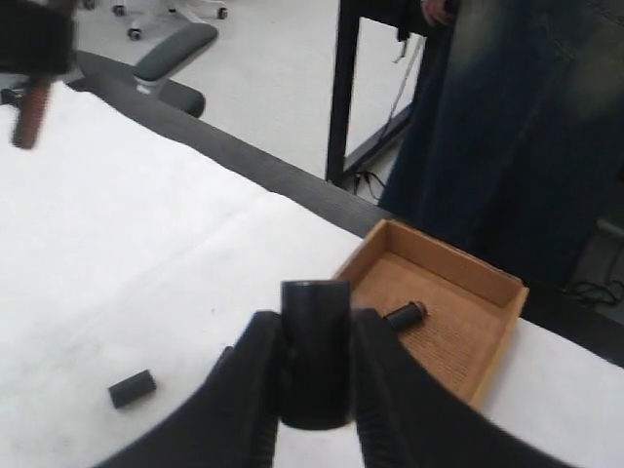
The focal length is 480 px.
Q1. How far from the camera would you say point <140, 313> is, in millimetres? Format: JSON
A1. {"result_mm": 450}

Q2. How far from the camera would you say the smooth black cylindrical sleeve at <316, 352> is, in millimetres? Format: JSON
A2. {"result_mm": 107}

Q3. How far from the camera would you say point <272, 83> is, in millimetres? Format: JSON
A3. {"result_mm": 2322}

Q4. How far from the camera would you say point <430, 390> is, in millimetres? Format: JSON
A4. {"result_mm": 80}

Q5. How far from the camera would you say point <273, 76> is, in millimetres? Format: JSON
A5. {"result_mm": 2376}

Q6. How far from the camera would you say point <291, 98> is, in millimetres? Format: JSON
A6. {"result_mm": 2220}

